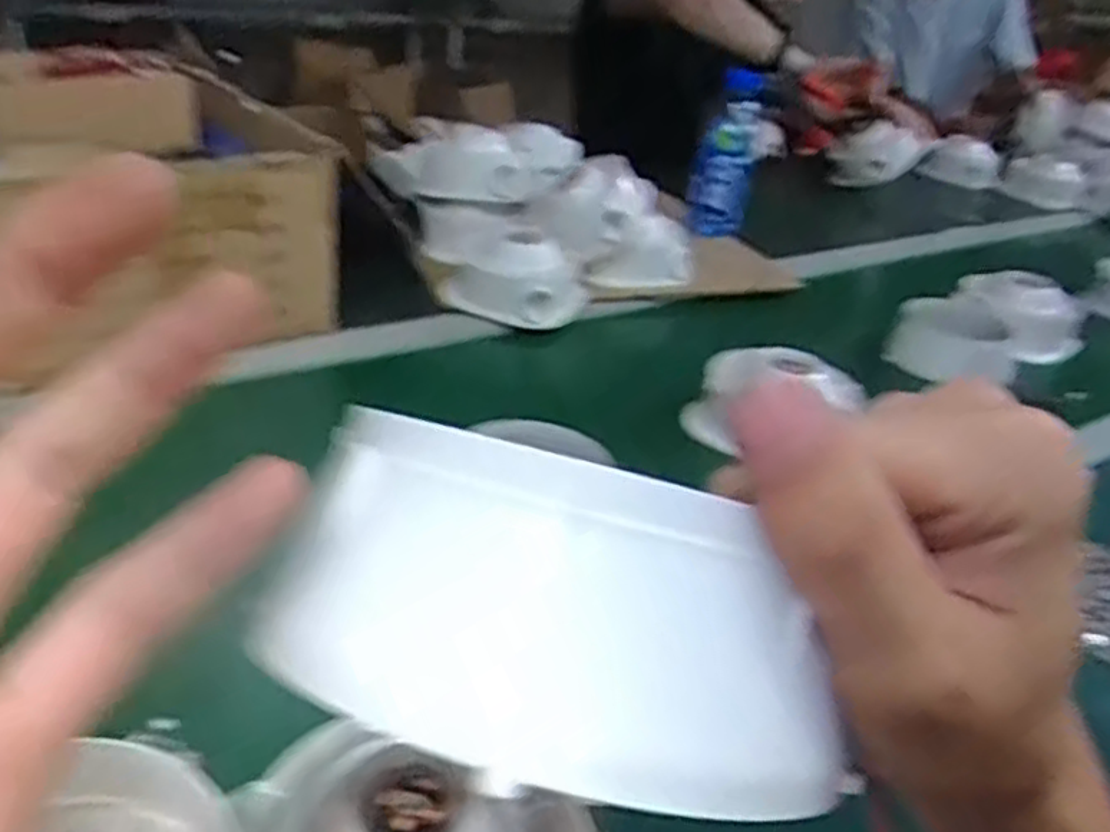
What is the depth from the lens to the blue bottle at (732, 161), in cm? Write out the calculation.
Edge pixels: (743, 66), (707, 236)
Real size parallel to the image plane: about 22.8 cm
Size in the image = sqrt((743 - 707)^2 + (236 - 66)^2) = 174 px
Focal length: about 920 px
Distance from the camera = focal length * real size / size in the image = 920 * 22.8 / 174 = 120.6 cm
